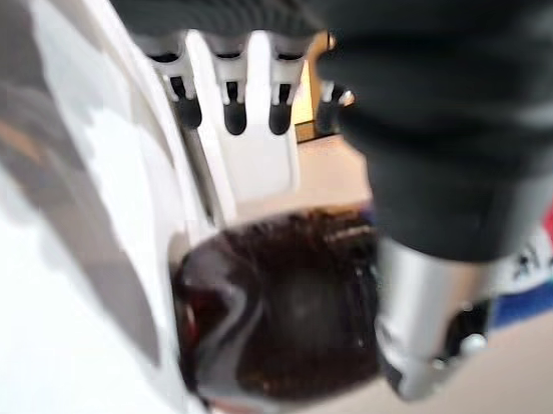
Find the difference in distance from the camera, point (123, 54) versus point (342, 256). Use inches. Tell me briefly.
Answer: In this image, point (123, 54) is behind point (342, 256) by roughly 1.8 inches.
Is point (243, 325) less than 2 inches out from the lens?
Answer: No
Does point (39, 8) or point (227, 257) sit farther from the camera? Tell me briefly.
Answer: Comparing how far point (39, 8) and point (227, 257) are from the camera, the farther is point (227, 257).
How much farther than point (81, 67) is point (125, 127) from the camera? Use inches. Tell me briefly.
Answer: The camera's distance to point (125, 127) is greater than its distance to point (81, 67) by 1.4 inches.
Point (39, 8) is how far from point (243, 325)? Use inches. Tell me briefly.
Answer: The straight-line distance between point (243, 325) and point (39, 8) is 4.1 inches.
How much is the distance from point (123, 54) to point (342, 256)? Use inches. Tell me briefly.
Answer: The distance of point (123, 54) from point (342, 256) is about 5.7 inches.
